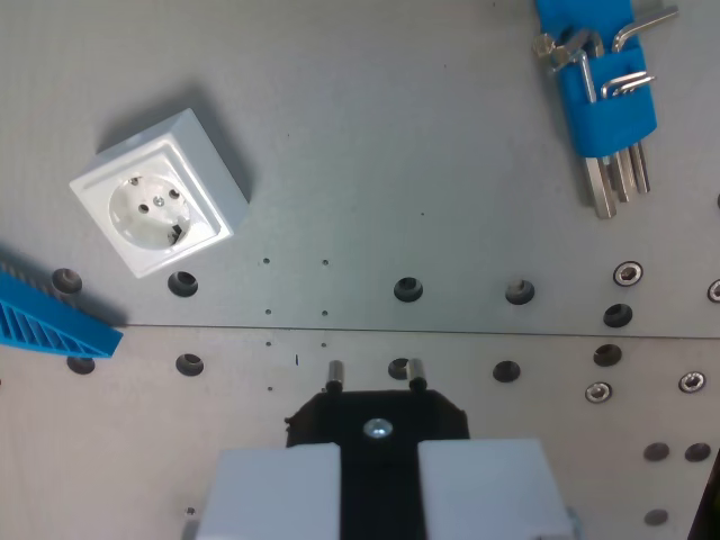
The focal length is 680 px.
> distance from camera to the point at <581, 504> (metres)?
Roughly 0.510 m.
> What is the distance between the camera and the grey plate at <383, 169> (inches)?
Roughly 15.4 in.
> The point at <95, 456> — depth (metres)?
The camera is 0.487 m from the point at <95, 456>.
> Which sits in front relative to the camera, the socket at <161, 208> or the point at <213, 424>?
The socket at <161, 208> is closest.
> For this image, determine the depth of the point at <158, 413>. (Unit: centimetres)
46.9 cm or so.
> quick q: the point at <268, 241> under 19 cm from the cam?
No.
